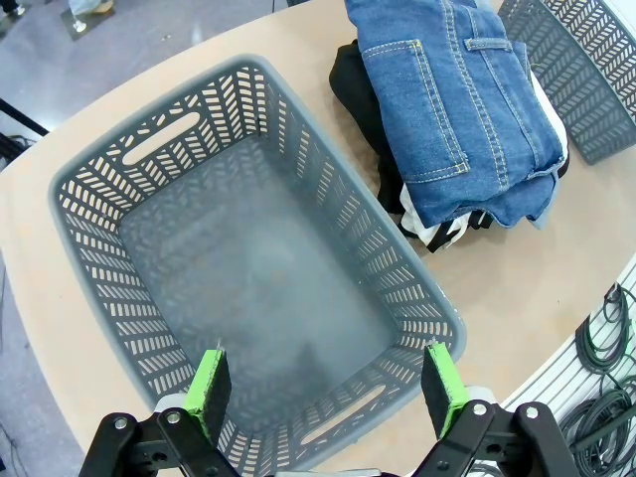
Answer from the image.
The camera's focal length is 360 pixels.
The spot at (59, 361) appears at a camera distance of 32.9 cm.
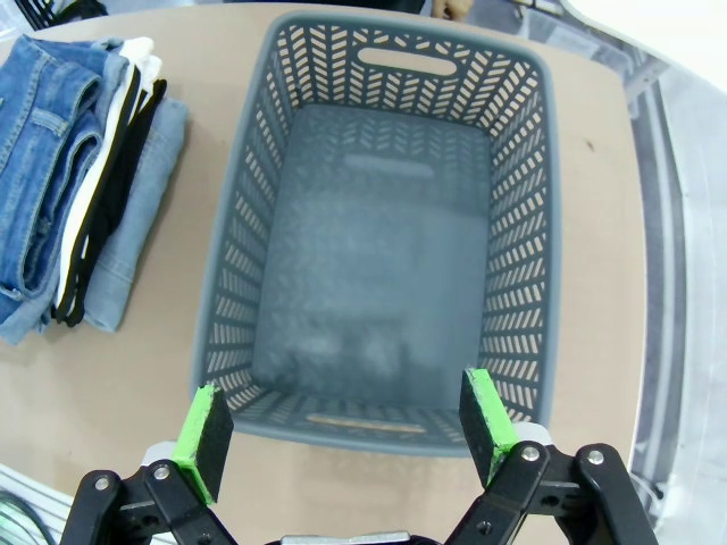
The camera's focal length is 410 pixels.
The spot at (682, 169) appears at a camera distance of 136.6 cm.
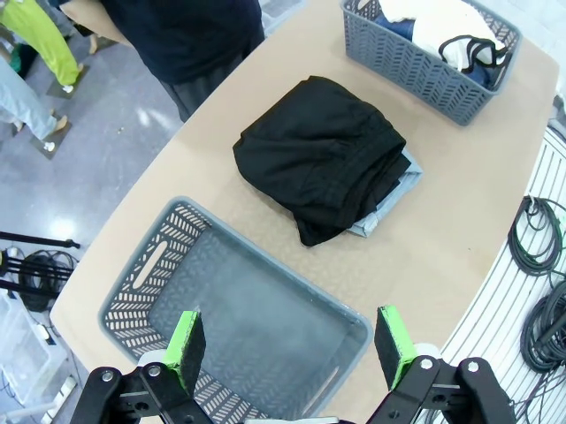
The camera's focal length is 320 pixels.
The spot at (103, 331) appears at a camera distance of 37.1 cm.
